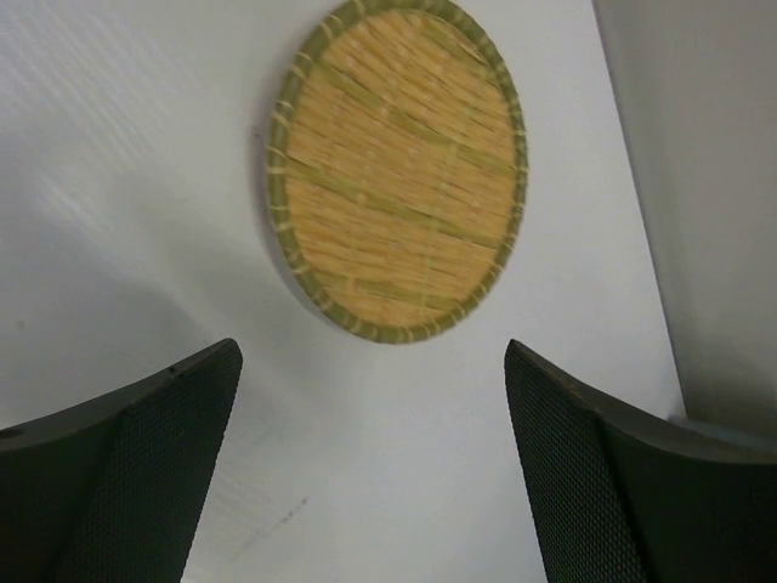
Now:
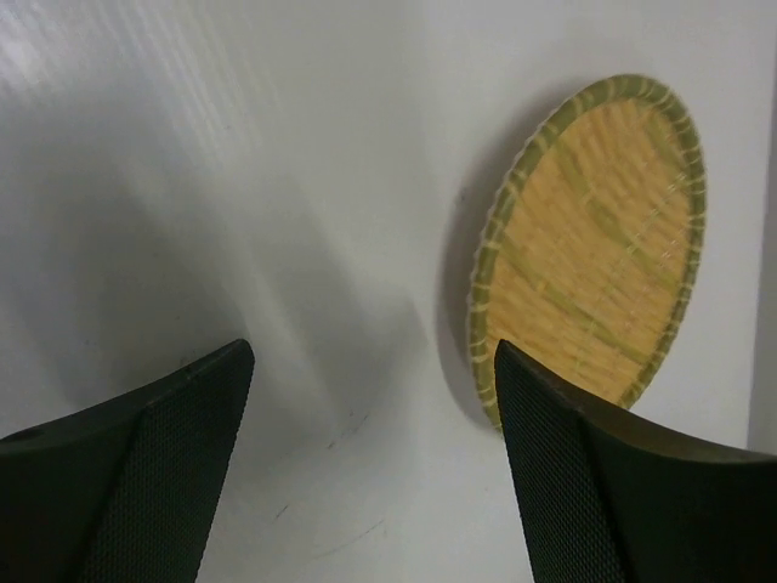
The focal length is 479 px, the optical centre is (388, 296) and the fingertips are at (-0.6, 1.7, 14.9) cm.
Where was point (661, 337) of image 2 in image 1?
[508, 220]
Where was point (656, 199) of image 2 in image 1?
[464, 97]
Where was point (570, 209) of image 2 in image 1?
[369, 123]
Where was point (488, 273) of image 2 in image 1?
[282, 196]
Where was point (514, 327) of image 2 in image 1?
[340, 238]
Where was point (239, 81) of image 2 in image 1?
out of view
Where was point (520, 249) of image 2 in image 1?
[321, 169]
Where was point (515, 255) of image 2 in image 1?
[316, 175]
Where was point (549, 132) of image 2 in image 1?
[304, 60]
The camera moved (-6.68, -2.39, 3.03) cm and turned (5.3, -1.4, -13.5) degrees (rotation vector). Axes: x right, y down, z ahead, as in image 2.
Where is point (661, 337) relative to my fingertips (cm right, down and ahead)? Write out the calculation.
Same point in image 1: (508, 220)
Lens distortion: small
Without the rotation = (508, 220) rotated by (-5.3, 1.4, 13.5) degrees = (529, 295)
Shift in x = 529 - 661 = -132 px
Pixels from centre = 529 - 388 = 141 px
Depth = (focal length · move right - pixels from centre · move ahead) / shift = (479 · (-6.68) - 141 · 3.03) / (-132) = (-3199.72 - 427.23) / (-132) = -3626.95 / (-132) = 27.5 cm
Right of the camera = (x - centre x) · depth / focal length = (661 - 388) · 27.5 / 479 = 15.7 cm
Down from the camera = (y - centre y) · depth / focal length = (337 - 296) · 27.5 / 479 = 2.4 cm
Offset = (right, down, depth) - fingertips = (15.7, 2.4, 27.5) - (-0.6, 1.7, 14.9) = (16.3, 0.7, 12.6) cm
Between the fingers? no
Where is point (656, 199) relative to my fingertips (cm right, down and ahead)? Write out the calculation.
Same point in image 1: (464, 97)
Lens distortion: small
Without the rotation = (464, 97) rotated by (-5.3, 1.4, 13.5) degrees = (512, 170)
Shift in x = 512 - 656 = -144 px
Pixels from centre = 512 - 388 = 124 px
Depth = (focal length · move right - pixels from centre · move ahead) / shift = (479 · (-6.68) - 124 · 3.03) / (-144) = (-3199.72 - 375.72) / (-144) = -3575.44 / (-144) = 24.8 cm
Right of the camera ≈ 14.0 cm
Down from the camera ≈ -5.1 cm
Offset = (right, down, depth) - fingertips = (14.0, -5.1, 24.8) - (-0.6, 1.7, 14.9) = (14.6, -6.8, 9.9) cm
Between the fingers? no
